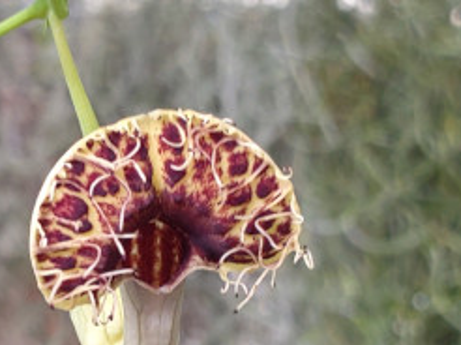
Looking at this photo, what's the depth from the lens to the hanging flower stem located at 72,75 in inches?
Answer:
7.1 in
